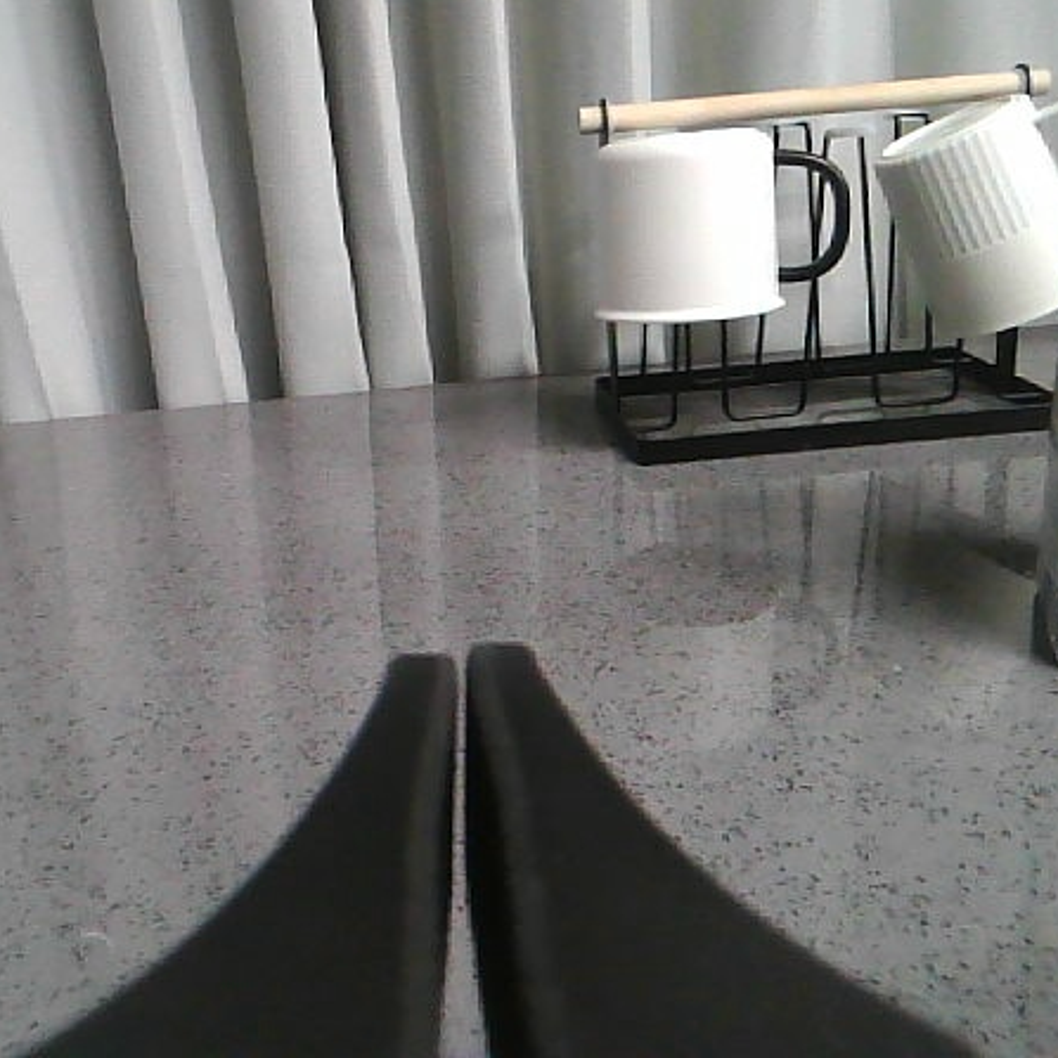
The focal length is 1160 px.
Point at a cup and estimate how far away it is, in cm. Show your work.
Pixel: (687, 254)
Edge pixels: (721, 128), (721, 318)
Size in the image = 318 - 128 = 190 px
Physical size ≈ 8.8 cm
Distance from the camera = focal length · physical size / size in the image = 1160 · 8.8 / 190 = 53.7 cm
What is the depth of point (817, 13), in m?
0.719
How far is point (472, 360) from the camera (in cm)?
80.0
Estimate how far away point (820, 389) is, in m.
0.689
